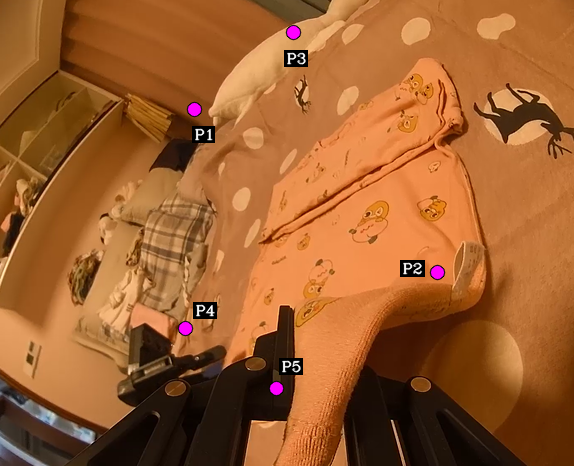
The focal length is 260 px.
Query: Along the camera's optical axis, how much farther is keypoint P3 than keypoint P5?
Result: 22.6 inches farther.
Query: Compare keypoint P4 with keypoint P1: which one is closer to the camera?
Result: Keypoint P4 is in front.
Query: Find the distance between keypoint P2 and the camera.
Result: Its depth is about 5.4 inches.
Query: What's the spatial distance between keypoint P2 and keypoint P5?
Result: About 4.7 inches apart.
